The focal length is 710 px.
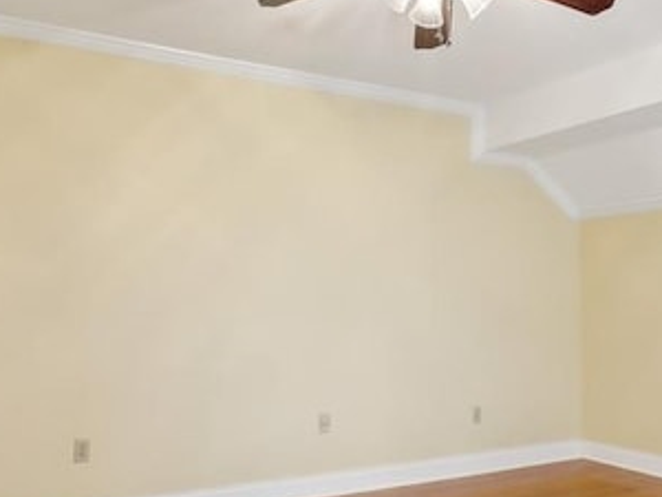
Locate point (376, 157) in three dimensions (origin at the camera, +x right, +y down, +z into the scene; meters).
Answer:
(0.31, -0.57, 4.70)

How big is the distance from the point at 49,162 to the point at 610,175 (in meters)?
3.58

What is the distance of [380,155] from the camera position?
471 cm

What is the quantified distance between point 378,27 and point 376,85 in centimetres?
94

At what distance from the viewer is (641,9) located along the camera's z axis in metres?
3.25

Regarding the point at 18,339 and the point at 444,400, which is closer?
the point at 18,339

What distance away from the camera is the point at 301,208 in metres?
4.42

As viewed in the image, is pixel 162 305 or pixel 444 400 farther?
pixel 444 400

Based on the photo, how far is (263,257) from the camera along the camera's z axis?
429 centimetres

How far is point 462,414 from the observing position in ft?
16.0

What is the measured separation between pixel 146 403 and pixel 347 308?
1.35 metres

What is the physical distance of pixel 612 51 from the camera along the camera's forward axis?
3778 millimetres

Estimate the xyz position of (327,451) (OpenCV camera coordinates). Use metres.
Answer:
(-0.02, 1.28, 4.37)

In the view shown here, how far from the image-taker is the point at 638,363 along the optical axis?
5026mm

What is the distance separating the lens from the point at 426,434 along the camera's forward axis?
472cm

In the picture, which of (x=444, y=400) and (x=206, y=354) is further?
(x=444, y=400)

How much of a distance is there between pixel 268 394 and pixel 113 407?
872mm

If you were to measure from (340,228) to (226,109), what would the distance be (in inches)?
38.7

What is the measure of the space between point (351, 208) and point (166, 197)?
117 centimetres

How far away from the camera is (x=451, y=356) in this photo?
16.0 feet

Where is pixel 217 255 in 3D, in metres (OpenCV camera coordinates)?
(-0.64, 0.05, 4.16)
